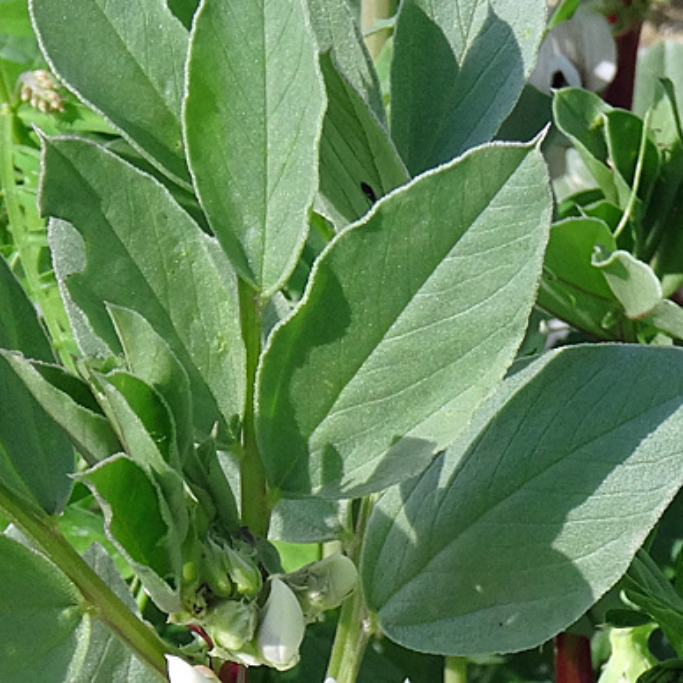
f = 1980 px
### How wide is the flower bud seen at column 280, row 627 from the gripper's point of view? Tell me briefly.
0.7 centimetres or so.

### If I'm looking through this camera, how far away is the flower bud seen at column 280, row 627? Tell me briefly.
31.5 centimetres from the camera.

